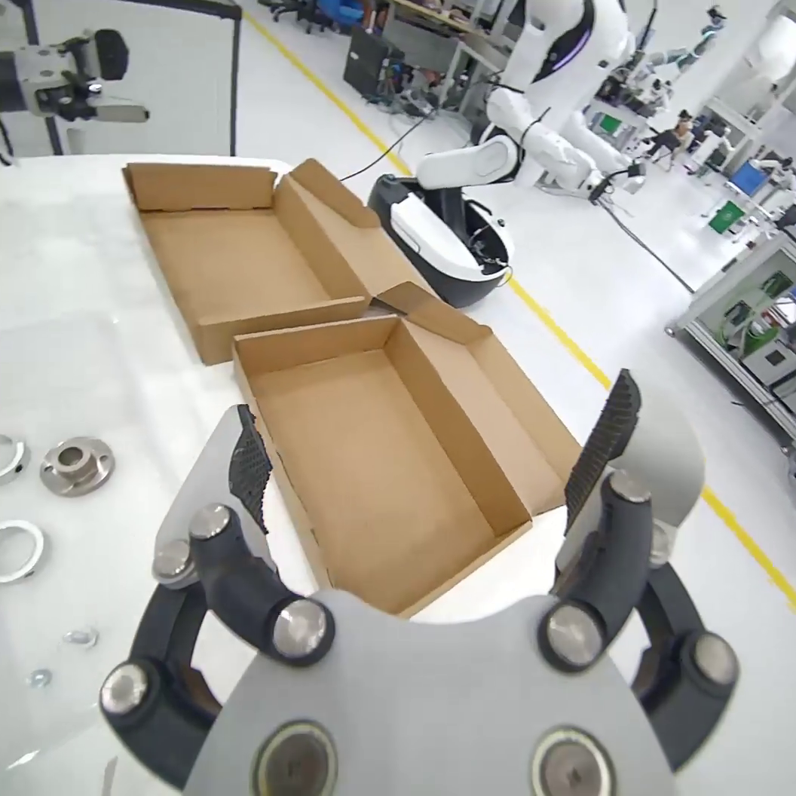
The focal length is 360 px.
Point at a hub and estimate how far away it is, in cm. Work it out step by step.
Pixel: (77, 466)
Edge pixels: (64, 441), (90, 492)
Size in the image = sqrt((90 - 64)^2 + (492 - 441)^2) = 57 px
Physical size: about 5.1 cm
Distance = focal length * physical size / size in the image = 360 * 5.1 / 57 = 32.2 cm
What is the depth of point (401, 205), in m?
1.586
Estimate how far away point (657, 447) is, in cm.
8.5
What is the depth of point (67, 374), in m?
0.360
